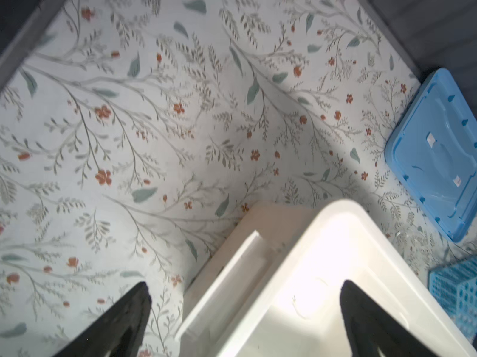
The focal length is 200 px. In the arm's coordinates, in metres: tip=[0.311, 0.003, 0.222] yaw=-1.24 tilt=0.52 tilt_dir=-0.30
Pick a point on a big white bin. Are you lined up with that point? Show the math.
Big white bin: pixel (262, 294)
Where the gripper would land: (194, 208)
Gap right in the picture: about 0.030 m
Gap up in the picture: about -0.030 m
Picture right, in the arm's axes = (cos(yaw), sin(yaw)) = (cos(-1.24), sin(-1.24)) = (0.325, -0.946)
Picture up, in the arm's axes = (-sin(yaw), cos(yaw)) = (0.946, 0.325)
Move = gap right * picture right + gap up * picture up = 0.030 * (0.325, -0.946) + (-0.030) * (0.946, 0.325) = (-0.019, -0.038) m
New position = tip + move = (0.311, 0.003) + (-0.019, -0.038) = (0.292, -0.035) m
Length of the move = sqrt((-0.019)^2 + (-0.038)^2) = 0.042 m
Lined up (within 0.02 m)? 0.042 >= 0.02, so no
